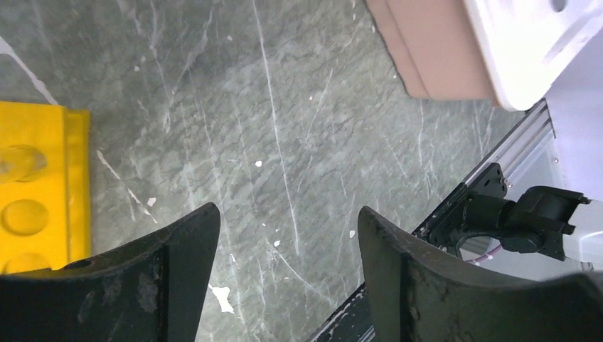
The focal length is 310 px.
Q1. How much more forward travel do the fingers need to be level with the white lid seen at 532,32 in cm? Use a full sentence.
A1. In the pointing direction, the distance still to close between the jaws and the white lid seen at 532,32 is 20.5 cm.

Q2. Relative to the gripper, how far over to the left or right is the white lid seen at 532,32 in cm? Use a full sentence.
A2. The lateral shift required before the jaws line up with the white lid seen at 532,32 is 22.3 cm right.

